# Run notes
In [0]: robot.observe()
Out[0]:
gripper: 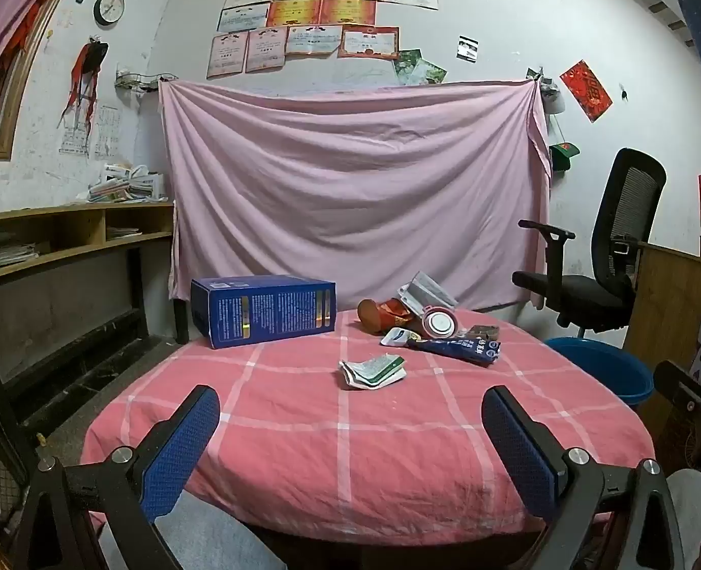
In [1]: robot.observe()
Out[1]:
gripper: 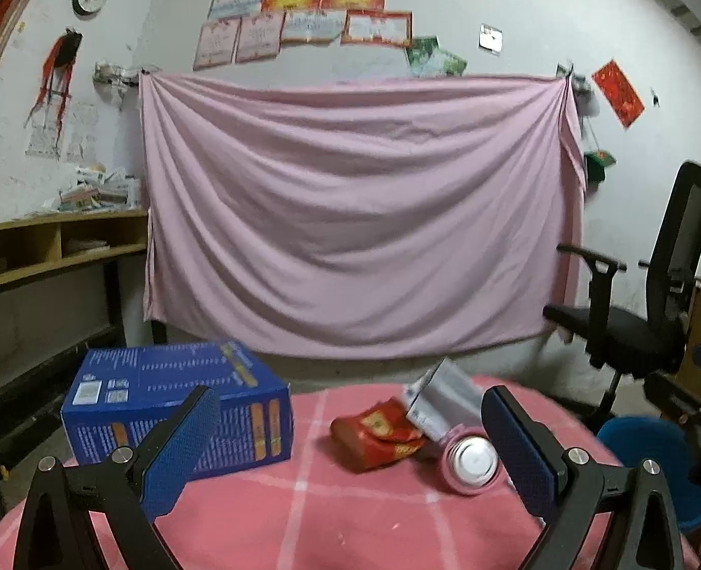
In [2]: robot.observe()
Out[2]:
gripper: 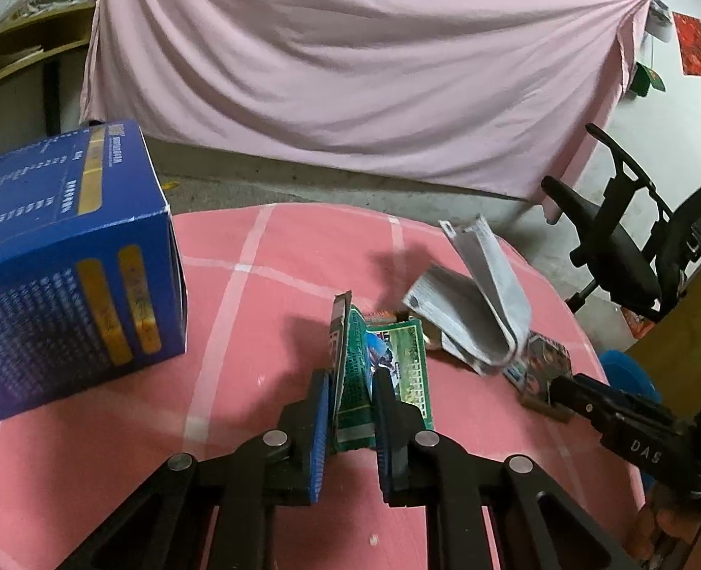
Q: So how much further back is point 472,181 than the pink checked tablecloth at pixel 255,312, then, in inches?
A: approximately 33.2 in
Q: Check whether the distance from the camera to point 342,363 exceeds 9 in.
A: no
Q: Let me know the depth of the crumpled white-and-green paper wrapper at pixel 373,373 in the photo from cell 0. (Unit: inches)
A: approximately 12.3 in
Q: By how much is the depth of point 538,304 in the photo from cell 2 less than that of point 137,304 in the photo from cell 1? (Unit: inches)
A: 35.8 in
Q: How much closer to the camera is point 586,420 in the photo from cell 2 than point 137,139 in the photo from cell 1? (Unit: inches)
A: 33.4 in
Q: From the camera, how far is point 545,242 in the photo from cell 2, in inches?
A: approximately 46.9 in
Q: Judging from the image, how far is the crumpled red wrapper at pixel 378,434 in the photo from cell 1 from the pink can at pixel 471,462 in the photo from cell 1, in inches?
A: approximately 3.0 in
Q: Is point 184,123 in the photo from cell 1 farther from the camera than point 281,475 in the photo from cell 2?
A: yes
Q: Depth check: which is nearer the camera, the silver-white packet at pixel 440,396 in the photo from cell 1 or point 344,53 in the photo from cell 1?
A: the silver-white packet at pixel 440,396 in the photo from cell 1
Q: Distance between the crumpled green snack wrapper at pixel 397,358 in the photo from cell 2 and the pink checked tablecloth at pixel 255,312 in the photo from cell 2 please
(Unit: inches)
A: approximately 2.9 in
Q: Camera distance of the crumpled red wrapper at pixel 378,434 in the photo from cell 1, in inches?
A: approximately 8.9 in
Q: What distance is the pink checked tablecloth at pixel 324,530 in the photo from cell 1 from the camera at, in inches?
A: approximately 6.2 in
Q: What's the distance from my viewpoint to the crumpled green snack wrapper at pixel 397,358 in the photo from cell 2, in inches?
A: approximately 5.3 in
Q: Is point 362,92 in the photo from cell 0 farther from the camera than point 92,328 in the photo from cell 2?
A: yes
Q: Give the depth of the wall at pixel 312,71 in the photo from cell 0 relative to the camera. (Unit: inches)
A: approximately 45.8 in
